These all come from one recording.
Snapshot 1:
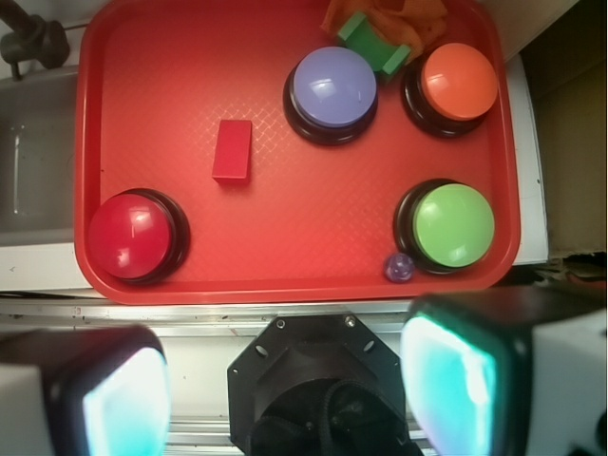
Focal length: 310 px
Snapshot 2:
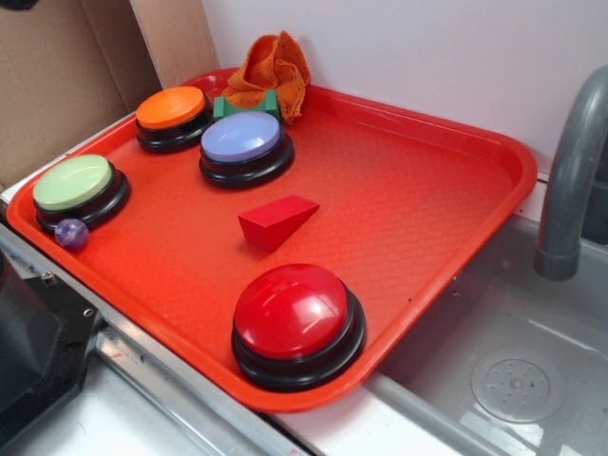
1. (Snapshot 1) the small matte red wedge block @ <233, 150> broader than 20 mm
yep
